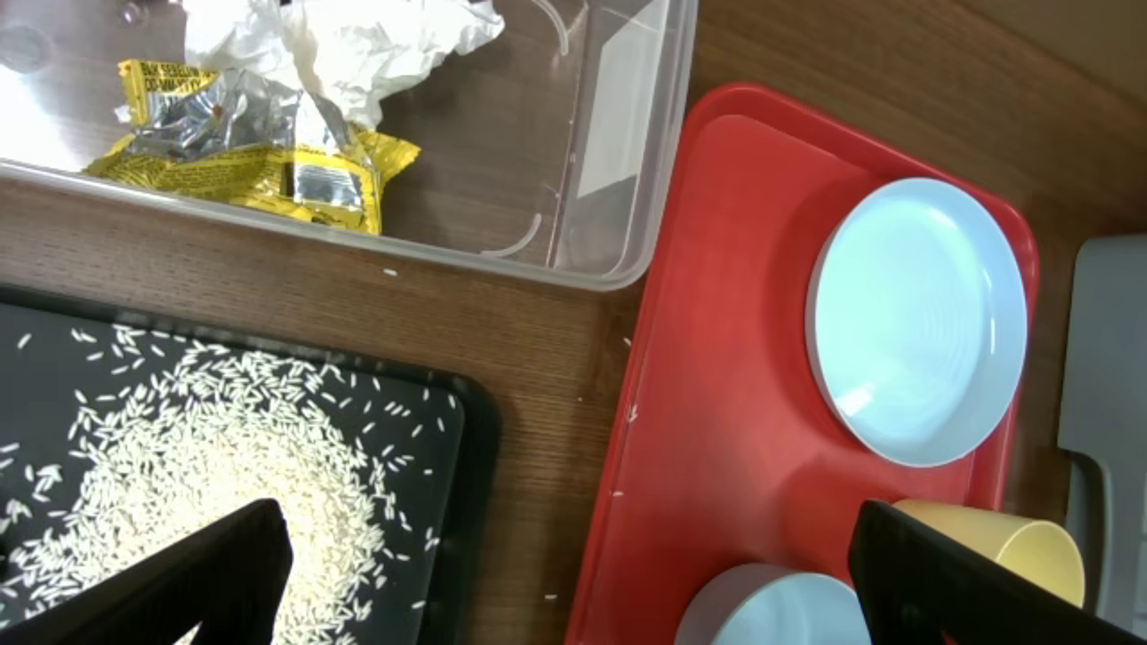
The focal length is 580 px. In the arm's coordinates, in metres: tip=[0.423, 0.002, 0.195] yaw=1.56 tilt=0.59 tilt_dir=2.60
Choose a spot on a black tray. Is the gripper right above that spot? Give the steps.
Black tray: pixel (42, 378)
Going straight down, the gripper lands at: (440, 407)
Error right in the image ≈ -0.160 m
Error up in the image ≈ 0.015 m
Image right, in the arm's axes = (cos(yaw), sin(yaw)) = (cos(1.56), sin(1.56)) = (0.011, 1.000)
Image up, in the arm's axes = (-sin(yaw), cos(yaw)) = (-1.000, 0.011)
Move = error right × image right + error up × image up = -0.160 × (0.011, 1.000) + 0.015 × (-1.000, 0.011) = (-0.017, -0.160) m
Target = tip + move = (0.423, 0.002) + (-0.017, -0.160) = (0.406, -0.158) m
Distance to move = √((-0.017)² + (-0.160)²) = 0.161 m
Lined up (within 0.02 m)? 0.161 ≥ 0.02, so no
